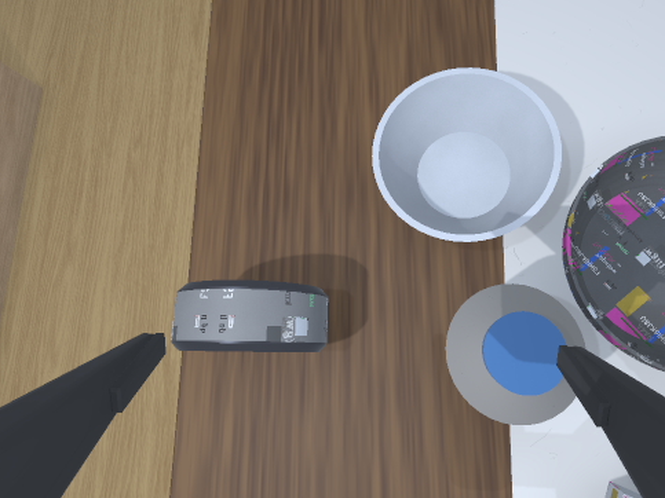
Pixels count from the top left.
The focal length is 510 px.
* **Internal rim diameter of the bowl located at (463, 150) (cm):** 9.8
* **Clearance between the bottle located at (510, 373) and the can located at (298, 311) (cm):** 6.7
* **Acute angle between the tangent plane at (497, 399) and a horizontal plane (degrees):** 55
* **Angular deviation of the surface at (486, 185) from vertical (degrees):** 90
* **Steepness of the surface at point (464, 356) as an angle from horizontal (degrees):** 55
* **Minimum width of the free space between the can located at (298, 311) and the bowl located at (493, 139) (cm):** 6.0
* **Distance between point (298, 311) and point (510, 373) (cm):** 11.6
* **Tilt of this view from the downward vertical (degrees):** 17
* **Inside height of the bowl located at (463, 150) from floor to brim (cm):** 4.1
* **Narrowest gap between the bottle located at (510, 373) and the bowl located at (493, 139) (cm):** 2.8
